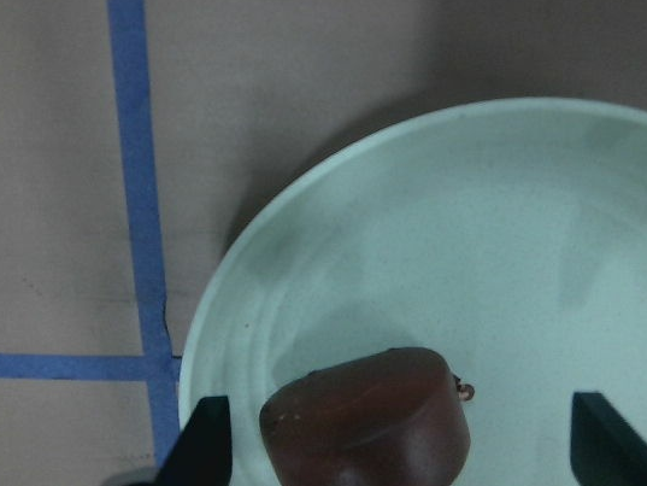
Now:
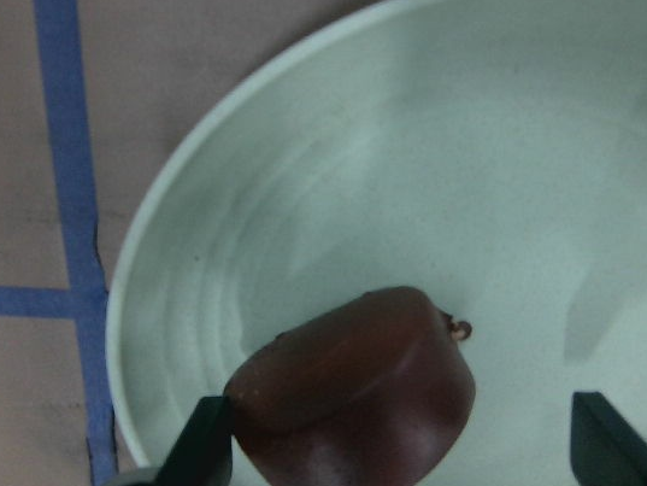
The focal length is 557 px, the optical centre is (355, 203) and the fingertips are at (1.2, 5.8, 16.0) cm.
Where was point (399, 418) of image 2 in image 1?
[417, 453]
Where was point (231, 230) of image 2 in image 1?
[273, 302]
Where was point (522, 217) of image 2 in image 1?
[508, 279]
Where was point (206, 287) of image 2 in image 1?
[254, 349]
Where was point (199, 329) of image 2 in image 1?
[249, 385]
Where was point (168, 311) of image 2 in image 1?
[225, 371]
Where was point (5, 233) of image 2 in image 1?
[92, 312]
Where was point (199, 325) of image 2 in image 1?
[249, 381]
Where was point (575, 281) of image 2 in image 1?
[559, 330]
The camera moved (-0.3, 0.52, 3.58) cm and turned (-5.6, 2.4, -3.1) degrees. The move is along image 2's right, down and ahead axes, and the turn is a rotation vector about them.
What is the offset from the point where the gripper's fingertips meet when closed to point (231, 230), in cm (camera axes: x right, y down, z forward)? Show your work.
In image 1: (273, 302)
Lens distortion: small
Corrected for the turn = (273, 302) rotated by (5.6, -2.4, 3.1) degrees = (246, 242)
Parallax in x = 246 − 231 = 15 px
Pixels from centre = 246 − 355 = -109 px
Depth = (focal length × move right − pixels from centre × move ahead) ÷ parallax = (557 × (-0.3) − (-109) × 3.58) ÷ 15 = (-167.1 − (-390.22)) ÷ 15 = 223.12 ÷ 15 = 14.9 cm
Right of the camera = (x − centre x) × depth ÷ focal length = (231 − 355) × 14.9 ÷ 557 = -3.3 cm
Down from the camera = (y − centre y) × depth ÷ focal length = (230 − 203) × 14.9 ÷ 557 = 0.7 cm
Offset = (right, down, depth) − fingertips = (-3.3, 0.7, 14.9) − (1.2, 5.8, 16.0) = (-4.5, -5.1, -1.1) cm
Between the fingers? no
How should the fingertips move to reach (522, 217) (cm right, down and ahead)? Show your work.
In image 1: (508, 279)
Lens distortion: small
Corrected for the turn = (508, 279) rotated by (5.6, -2.4, 3.1) degrees = (479, 231)
Parallax in x = 479 − 522 = -43 px
Pixels from centre = 479 − 355 = 124 px
Depth = (focal length × move right − pixels from centre × move ahead) ÷ parallax = (557 × (-0.3) − 124 × 3.58) ÷ (-43) = (-167.1 − 443.92) ÷ (-43) = -611.02 ÷ (-43) = 14.2 cm
Right of the camera = (x − centre x) × depth ÷ focal length = (522 − 355) × 14.2 ÷ 557 = 4.3 cm
Down from the camera = (y − centre y) × depth ÷ focal length = (217 − 203) × 14.2 ÷ 557 = 0.4 cm
Offset = (right, down, depth) − fingertips = (4.3, 0.4, 14.2) − (1.2, 5.8, 16.0) = (3.1, -5.4, -1.8) cm
Between the fingers? no
